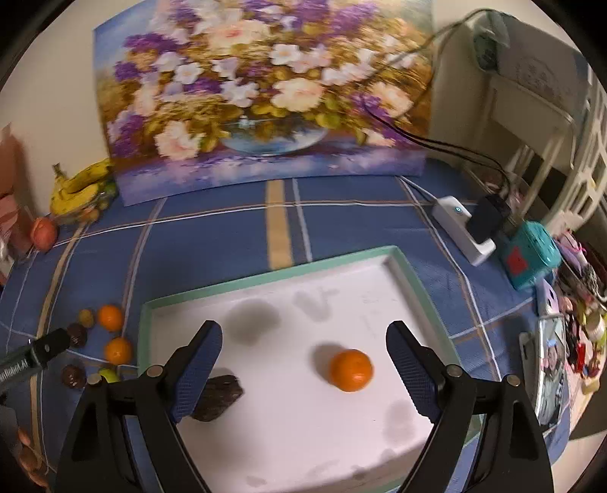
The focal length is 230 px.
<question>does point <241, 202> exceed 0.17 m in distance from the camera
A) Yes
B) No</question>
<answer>A)</answer>
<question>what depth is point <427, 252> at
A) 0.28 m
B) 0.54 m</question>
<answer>A)</answer>
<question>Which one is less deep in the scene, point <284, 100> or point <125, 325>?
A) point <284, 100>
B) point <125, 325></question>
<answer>B)</answer>
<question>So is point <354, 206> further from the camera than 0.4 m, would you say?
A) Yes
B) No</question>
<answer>B)</answer>
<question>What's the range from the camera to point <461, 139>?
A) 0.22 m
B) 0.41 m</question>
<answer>B)</answer>
